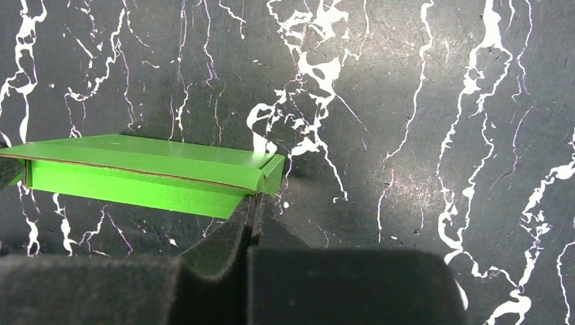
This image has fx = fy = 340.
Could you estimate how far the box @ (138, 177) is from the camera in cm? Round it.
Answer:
The camera is separated from the box @ (138, 177) by 16 cm.
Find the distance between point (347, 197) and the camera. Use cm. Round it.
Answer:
Relative to the camera, point (347, 197) sits at a depth of 24 cm.
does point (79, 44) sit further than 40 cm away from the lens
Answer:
No.
